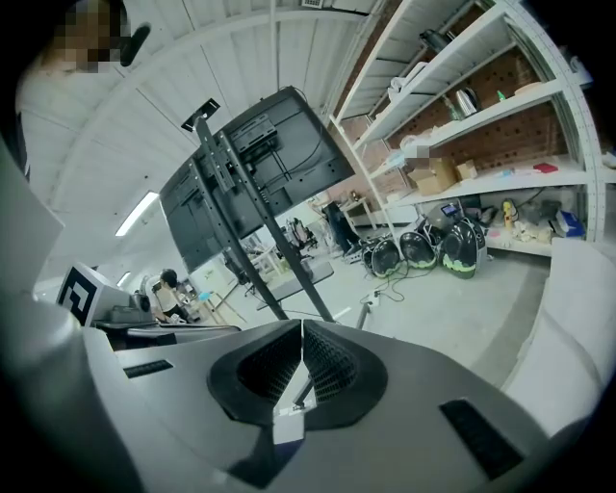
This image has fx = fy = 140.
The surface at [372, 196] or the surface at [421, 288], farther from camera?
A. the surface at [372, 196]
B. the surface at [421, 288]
A
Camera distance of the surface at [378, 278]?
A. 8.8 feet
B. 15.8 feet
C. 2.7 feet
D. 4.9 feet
D
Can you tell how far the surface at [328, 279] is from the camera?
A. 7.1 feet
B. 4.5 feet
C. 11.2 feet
A
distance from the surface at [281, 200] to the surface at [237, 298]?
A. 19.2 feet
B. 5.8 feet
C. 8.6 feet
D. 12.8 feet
D
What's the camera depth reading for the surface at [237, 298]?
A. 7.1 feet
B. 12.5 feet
B
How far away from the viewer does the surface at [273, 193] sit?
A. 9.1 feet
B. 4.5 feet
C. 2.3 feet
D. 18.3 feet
C
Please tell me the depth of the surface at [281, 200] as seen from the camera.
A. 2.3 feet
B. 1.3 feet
A
